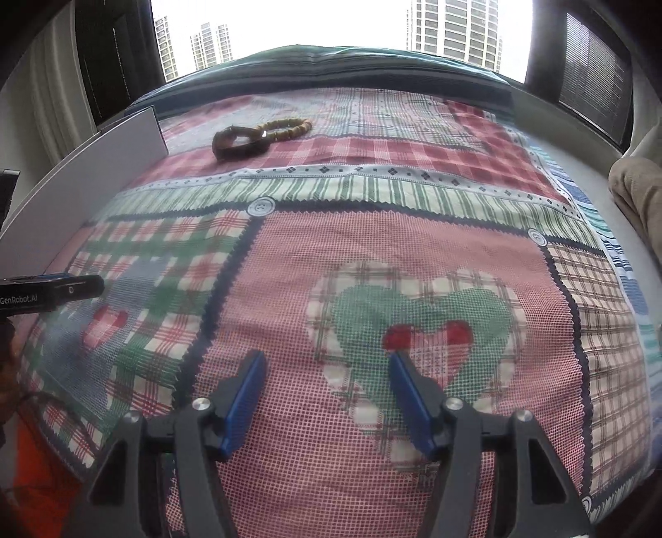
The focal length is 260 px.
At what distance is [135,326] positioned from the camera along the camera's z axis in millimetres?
136

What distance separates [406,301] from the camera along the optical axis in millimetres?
137

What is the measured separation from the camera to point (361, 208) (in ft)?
0.62

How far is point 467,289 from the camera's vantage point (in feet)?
0.45

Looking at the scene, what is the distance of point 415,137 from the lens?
11.21 inches

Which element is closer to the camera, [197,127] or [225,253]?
[225,253]

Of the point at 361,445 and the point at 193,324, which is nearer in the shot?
the point at 361,445

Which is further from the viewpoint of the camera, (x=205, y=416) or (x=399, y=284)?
(x=399, y=284)

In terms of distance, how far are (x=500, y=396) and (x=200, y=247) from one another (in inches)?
8.52

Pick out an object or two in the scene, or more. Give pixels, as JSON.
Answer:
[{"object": "white box", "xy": [104, 166]}, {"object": "watch", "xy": [239, 143]}, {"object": "bracelet", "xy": [288, 127]}]

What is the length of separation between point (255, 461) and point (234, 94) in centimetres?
74.8

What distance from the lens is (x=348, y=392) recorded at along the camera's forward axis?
0.11 metres

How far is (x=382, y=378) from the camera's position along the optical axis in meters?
0.11

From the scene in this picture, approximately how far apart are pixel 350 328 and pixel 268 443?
0.07 metres

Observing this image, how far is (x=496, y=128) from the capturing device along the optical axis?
339 mm

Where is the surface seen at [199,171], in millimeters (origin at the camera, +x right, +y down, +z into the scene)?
(-157, -142, 263)

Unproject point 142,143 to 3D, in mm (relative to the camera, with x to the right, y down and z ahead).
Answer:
(-294, -227, 277)
